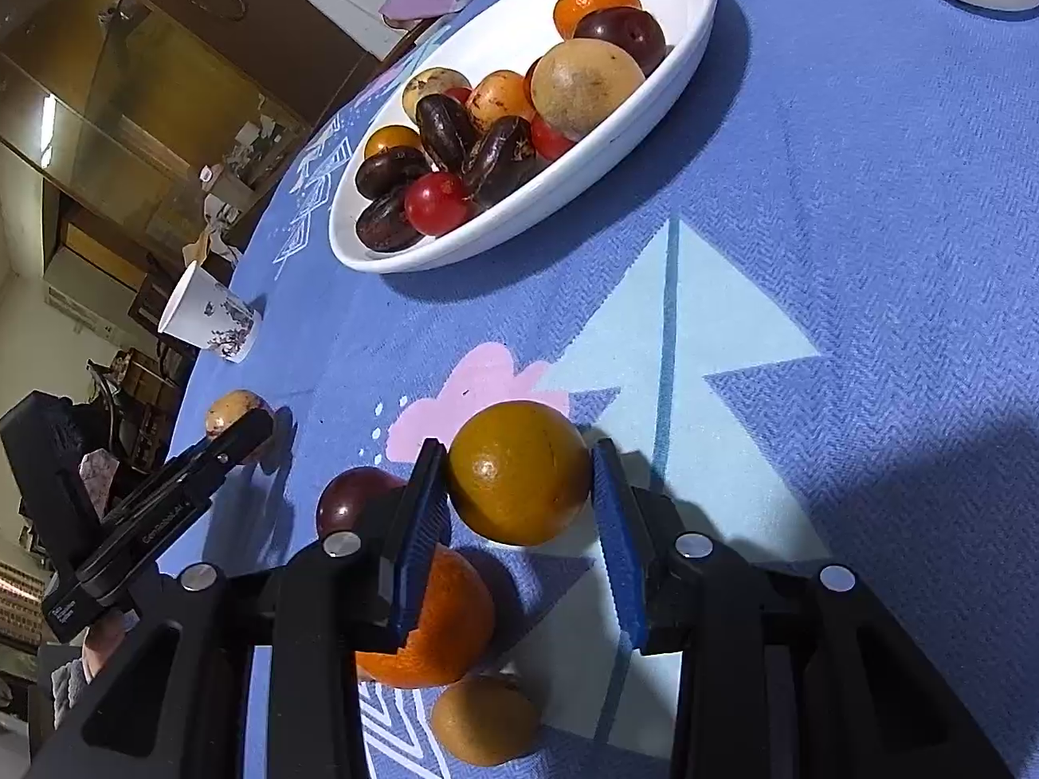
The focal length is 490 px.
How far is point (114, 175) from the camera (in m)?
1.323
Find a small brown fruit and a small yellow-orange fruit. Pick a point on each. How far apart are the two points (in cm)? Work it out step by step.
Small brown fruit: at (484, 718), depth ≈ 9.5 cm
Small yellow-orange fruit: at (519, 483), depth ≈ 10.8 cm
Offset in the image plane ≈ 6.4 cm
Depth offset = 10.8 - 9.5 = 1.3 cm
Total distance = √(offset in the image plane² + depth offset²) = √(6.4² + 1.3²) = 6.5 cm
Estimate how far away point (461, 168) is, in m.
0.224
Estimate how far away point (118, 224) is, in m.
1.535
